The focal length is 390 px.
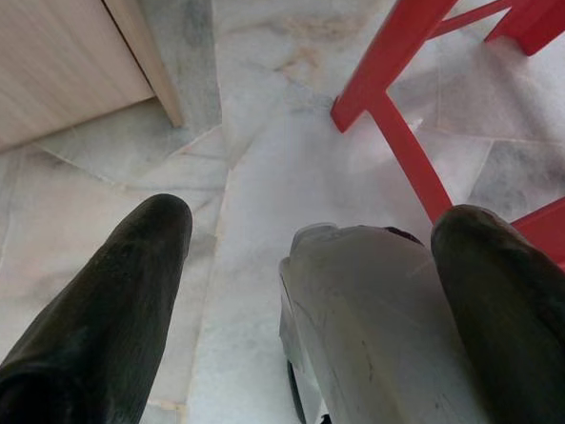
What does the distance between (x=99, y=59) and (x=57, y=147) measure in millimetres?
245

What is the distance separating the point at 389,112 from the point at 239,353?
1.165ft

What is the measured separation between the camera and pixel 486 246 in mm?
78

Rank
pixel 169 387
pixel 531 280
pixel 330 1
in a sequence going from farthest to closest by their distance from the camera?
1. pixel 330 1
2. pixel 169 387
3. pixel 531 280

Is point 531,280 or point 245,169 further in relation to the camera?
point 245,169

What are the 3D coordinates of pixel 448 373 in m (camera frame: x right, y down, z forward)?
(0.035, 0.034, 0.082)

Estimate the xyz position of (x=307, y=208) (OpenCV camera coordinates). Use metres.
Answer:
(0.035, -0.005, 0.558)

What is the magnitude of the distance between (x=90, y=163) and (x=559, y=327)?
61.1 cm

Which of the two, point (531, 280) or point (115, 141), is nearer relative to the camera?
point (531, 280)

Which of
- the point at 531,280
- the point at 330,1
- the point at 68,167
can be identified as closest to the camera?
the point at 531,280

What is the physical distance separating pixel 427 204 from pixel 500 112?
28.0cm

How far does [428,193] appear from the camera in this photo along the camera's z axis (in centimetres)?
44.4

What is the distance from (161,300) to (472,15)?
58.4 cm

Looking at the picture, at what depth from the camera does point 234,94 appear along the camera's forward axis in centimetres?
59.7

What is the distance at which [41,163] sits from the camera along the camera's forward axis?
22.37 inches

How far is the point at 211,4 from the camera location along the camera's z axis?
2.075 ft

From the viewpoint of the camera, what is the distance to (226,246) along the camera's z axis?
543mm

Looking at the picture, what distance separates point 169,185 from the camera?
563 millimetres

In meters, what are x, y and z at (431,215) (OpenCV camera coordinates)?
(0.174, 0.005, 0.455)

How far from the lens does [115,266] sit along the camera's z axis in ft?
0.22

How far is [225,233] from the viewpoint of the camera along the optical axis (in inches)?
21.54

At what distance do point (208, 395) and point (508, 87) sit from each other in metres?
0.65
